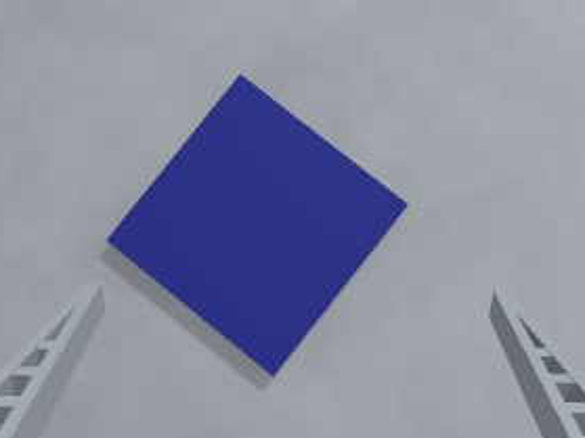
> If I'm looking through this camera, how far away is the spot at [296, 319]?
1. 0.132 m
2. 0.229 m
2
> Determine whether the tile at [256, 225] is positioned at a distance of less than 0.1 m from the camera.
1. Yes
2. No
2
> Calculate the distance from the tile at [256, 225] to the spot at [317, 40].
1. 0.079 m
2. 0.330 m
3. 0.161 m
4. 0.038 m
1
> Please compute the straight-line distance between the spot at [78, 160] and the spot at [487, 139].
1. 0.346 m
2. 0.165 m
2
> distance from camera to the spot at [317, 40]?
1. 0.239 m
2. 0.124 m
1
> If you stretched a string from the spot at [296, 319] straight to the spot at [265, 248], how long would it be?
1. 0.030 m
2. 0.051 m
1
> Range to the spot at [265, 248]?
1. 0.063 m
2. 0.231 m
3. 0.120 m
2
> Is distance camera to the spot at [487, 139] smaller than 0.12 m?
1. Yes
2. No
2
